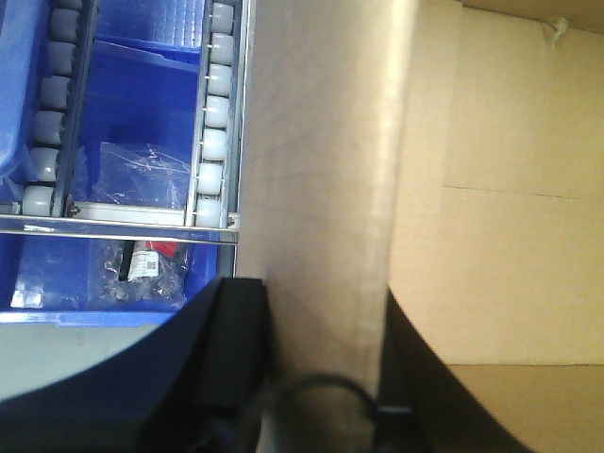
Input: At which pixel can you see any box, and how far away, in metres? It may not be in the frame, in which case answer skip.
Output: x=321, y=141, 0.084 meters
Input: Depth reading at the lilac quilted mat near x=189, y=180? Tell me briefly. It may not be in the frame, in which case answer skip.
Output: skip
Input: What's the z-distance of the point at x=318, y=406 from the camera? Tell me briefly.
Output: Roughly 0.078 meters.
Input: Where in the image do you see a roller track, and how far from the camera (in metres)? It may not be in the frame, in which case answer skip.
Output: x=214, y=122, 0.461 meters
